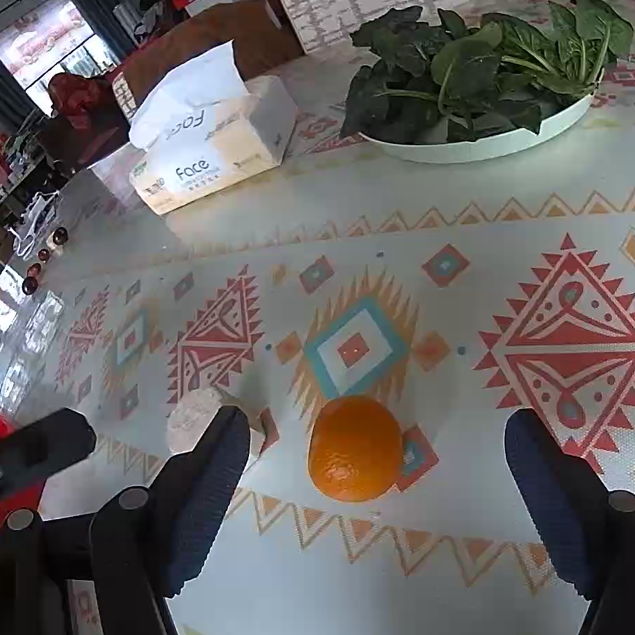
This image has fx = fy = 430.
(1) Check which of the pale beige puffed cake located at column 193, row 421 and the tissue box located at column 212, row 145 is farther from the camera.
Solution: tissue box
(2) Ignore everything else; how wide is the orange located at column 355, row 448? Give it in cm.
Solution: 3.1
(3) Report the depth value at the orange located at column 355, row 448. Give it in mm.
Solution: 125
